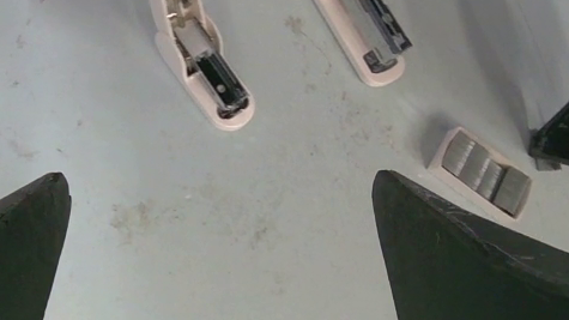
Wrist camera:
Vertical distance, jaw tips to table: 0.121 metres
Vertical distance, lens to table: 0.267 metres
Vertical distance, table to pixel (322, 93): 0.000 metres
